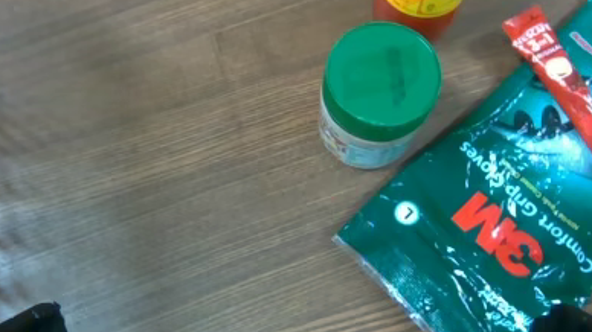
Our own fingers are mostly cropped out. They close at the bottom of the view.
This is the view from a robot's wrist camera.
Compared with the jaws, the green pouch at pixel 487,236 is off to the right.
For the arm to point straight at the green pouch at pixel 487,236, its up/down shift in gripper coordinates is 11.4 cm down.
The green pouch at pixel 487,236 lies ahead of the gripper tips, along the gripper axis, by 19.0 cm.
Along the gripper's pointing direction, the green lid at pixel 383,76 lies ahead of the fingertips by 19.7 cm.
